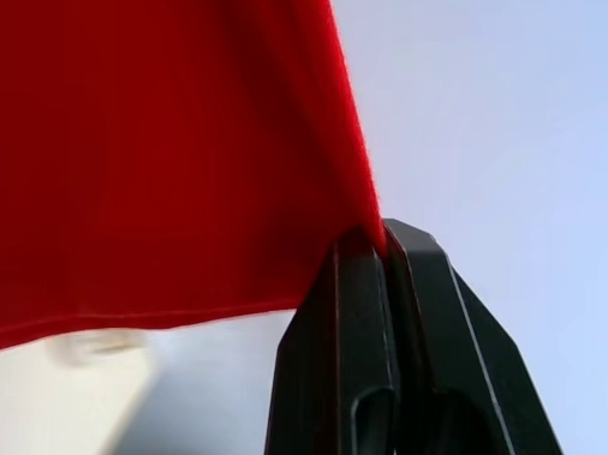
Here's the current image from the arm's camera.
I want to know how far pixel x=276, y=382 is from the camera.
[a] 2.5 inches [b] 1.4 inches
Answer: [a] 2.5 inches
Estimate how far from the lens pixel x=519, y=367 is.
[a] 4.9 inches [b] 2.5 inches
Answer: [b] 2.5 inches
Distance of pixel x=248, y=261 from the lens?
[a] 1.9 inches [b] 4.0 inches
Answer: [b] 4.0 inches
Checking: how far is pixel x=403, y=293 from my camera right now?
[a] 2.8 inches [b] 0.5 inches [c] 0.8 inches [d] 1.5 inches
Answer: [a] 2.8 inches
